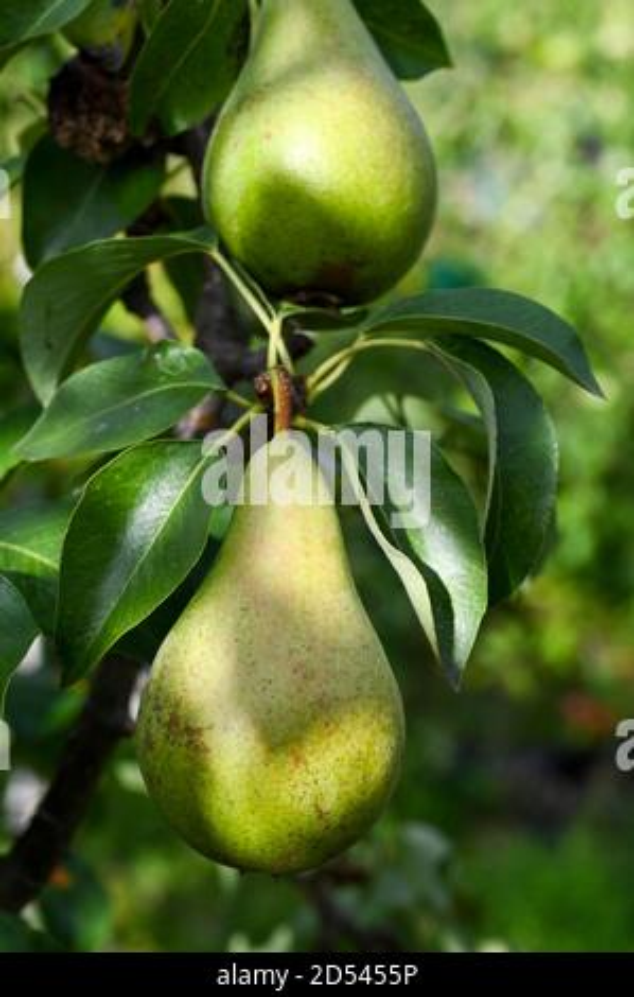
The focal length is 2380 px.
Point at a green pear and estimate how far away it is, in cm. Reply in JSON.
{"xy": [274, 690], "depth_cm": 57.5}
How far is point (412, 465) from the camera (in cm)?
63.7
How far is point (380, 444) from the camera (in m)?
0.64
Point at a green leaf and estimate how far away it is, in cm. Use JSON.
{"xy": [427, 544], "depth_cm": 62.6}
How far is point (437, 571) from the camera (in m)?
0.62
